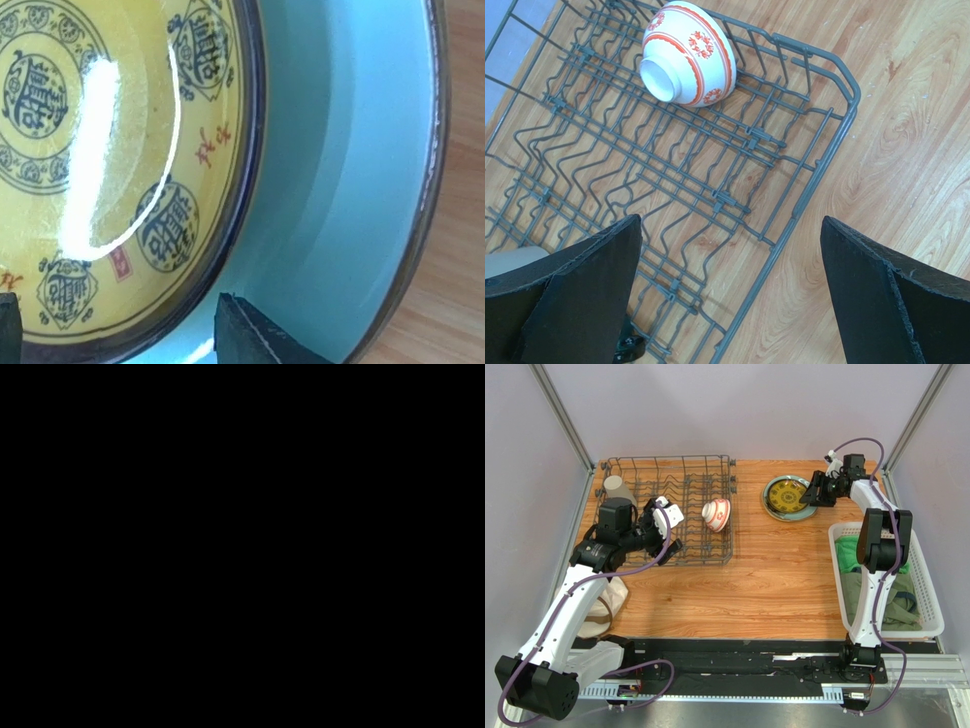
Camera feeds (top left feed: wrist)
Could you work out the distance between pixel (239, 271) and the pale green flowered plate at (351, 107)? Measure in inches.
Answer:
1.7 in.
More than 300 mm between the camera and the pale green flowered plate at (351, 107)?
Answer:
No.
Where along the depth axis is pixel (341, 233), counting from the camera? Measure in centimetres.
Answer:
13.3 cm.
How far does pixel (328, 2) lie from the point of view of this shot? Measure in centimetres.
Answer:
12.7 cm.
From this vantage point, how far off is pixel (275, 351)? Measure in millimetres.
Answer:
102 mm.
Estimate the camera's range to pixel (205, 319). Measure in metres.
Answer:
0.152 m.
